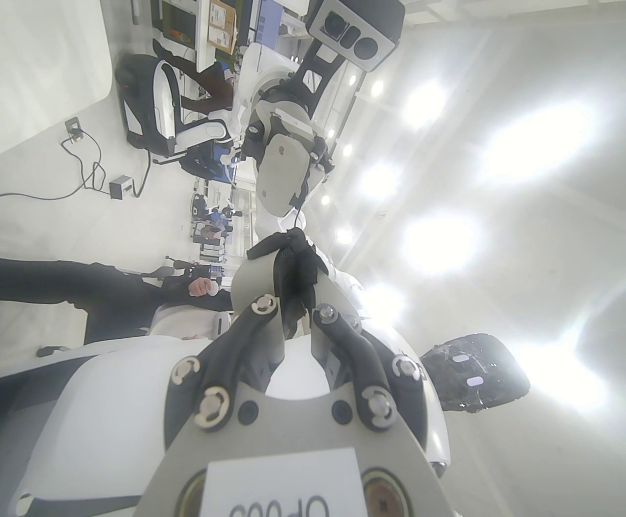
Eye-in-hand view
closer one (the surface at (534, 71), the surface at (431, 64)): The surface at (534, 71).
the surface at (107, 131) distance from lens: 1.60 m.
measured depth of the surface at (262, 306): 0.09 m.
the surface at (167, 48) depth from viewpoint: 2.32 m.
nearer the camera, the surface at (60, 211) or the surface at (499, 21): The surface at (60, 211).
distance between the surface at (499, 21) and the surface at (60, 211): 6.04 m.
